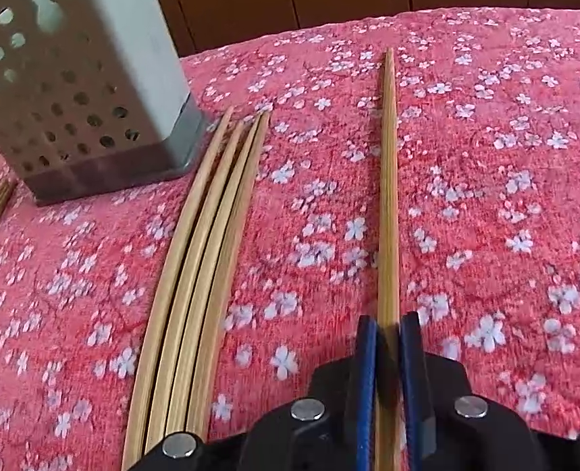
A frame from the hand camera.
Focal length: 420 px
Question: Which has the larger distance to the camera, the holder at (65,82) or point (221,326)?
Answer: the holder at (65,82)

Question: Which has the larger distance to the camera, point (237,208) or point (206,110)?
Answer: point (206,110)

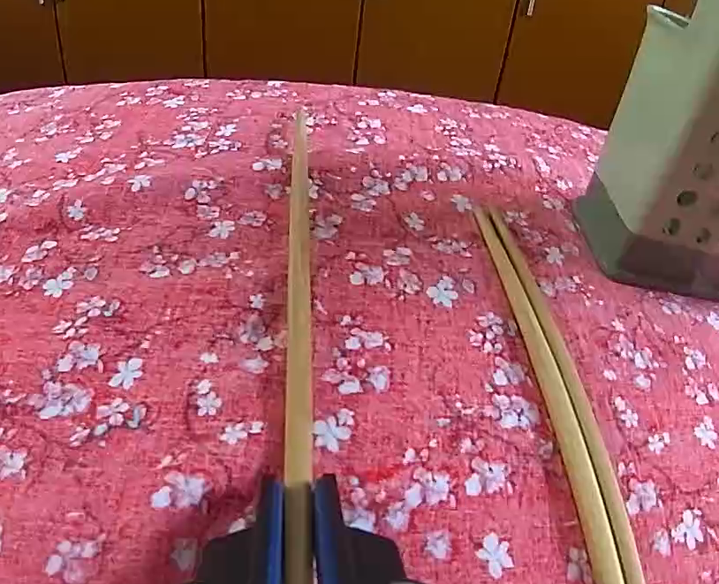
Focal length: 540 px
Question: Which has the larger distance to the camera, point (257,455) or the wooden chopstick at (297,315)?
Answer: the wooden chopstick at (297,315)

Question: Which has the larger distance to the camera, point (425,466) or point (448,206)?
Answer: point (448,206)

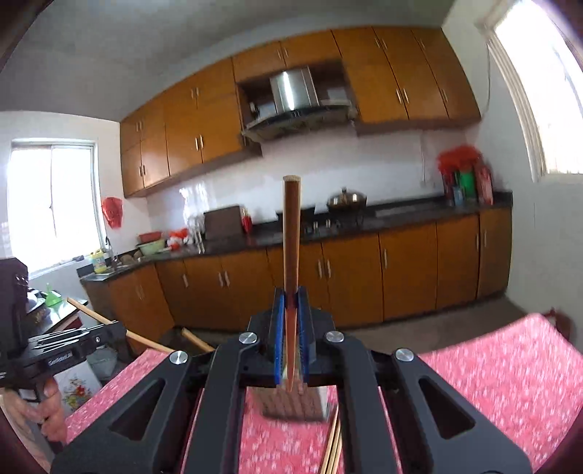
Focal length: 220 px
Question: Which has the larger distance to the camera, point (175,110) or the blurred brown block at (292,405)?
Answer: point (175,110)

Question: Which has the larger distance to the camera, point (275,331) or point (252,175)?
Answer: point (252,175)

